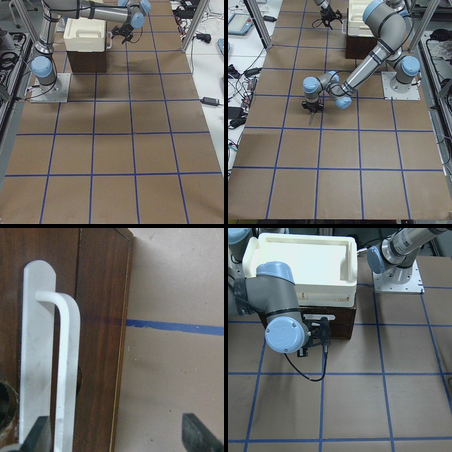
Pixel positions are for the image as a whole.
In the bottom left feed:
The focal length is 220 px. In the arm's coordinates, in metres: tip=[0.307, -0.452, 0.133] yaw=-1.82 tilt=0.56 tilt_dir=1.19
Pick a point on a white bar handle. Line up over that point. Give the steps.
White bar handle: pixel (67, 358)
Going straight down, the gripper lands at: (164, 383)
Gap right in the picture ≈ -0.017 m
Gap up in the picture ≈ 0.048 m
Picture right, in the arm's axes = (cos(yaw), sin(yaw)) = (cos(-1.82), sin(-1.82)) = (-0.247, -0.969)
Picture up, in the arm's axes = (-sin(yaw), cos(yaw)) = (0.969, -0.247)
Move = gap right × picture right + gap up × picture up = -0.017 × (-0.247, -0.969) + 0.048 × (0.969, -0.247) = (0.051, 0.005) m
New position = tip + move = (0.307, -0.452) + (0.051, 0.005) = (0.358, -0.447) m
Distance to move = √(0.051² + 0.005²) = 0.051 m
Lined up to begin with (within 0.02 m)? 0.051 ≥ 0.02, so no
